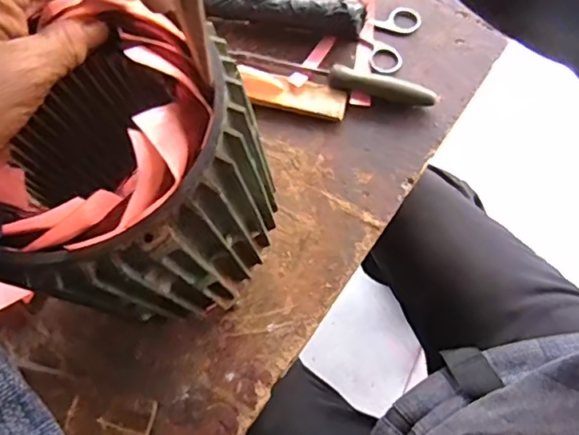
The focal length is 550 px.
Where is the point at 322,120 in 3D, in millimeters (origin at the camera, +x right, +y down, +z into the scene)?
(33, -96, 531)

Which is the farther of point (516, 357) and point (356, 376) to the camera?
point (356, 376)

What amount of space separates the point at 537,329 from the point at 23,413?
17.55 inches

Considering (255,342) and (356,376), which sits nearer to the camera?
(255,342)

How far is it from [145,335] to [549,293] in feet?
1.276

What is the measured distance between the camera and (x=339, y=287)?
493 mm

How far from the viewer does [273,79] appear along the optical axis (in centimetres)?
53.8

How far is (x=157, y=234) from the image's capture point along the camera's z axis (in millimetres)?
272

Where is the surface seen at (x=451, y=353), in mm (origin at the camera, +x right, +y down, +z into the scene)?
(154, 127, 526)

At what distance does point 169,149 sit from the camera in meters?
0.275

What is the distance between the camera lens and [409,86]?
516 mm

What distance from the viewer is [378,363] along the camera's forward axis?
1017mm

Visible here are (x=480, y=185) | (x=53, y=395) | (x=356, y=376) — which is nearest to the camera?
(x=53, y=395)

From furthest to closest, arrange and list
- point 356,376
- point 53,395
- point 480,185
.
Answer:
point 356,376, point 480,185, point 53,395

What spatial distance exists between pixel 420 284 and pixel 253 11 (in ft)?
1.105

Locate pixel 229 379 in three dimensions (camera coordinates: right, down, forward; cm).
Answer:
(-4.9, 13.4, 47.6)

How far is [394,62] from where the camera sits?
0.546 meters

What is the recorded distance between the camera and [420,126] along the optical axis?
0.521 m

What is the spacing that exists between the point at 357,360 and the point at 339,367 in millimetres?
37

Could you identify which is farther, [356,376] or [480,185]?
[356,376]

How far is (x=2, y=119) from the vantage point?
260 mm

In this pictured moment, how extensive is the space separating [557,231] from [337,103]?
333 mm

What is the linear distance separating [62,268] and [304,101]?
12.53 inches
